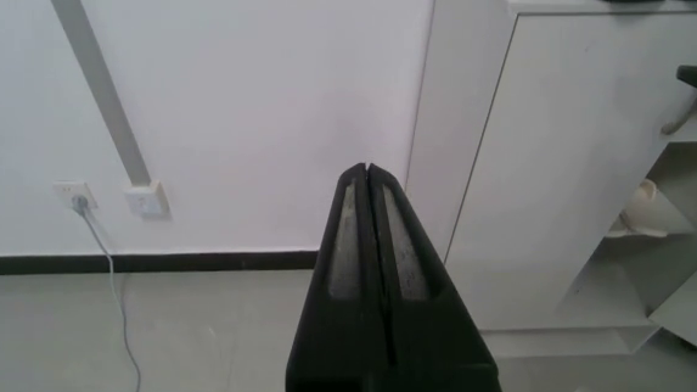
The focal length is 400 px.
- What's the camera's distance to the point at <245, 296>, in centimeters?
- It's 90.5 cm away.
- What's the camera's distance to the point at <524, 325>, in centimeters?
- It's 74.8 cm away.
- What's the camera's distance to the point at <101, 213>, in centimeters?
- It's 80.6 cm away.
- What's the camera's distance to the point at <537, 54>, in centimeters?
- It's 36.4 cm away.
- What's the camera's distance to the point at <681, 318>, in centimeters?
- It's 72.3 cm away.
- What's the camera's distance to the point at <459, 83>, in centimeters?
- It's 48.3 cm away.
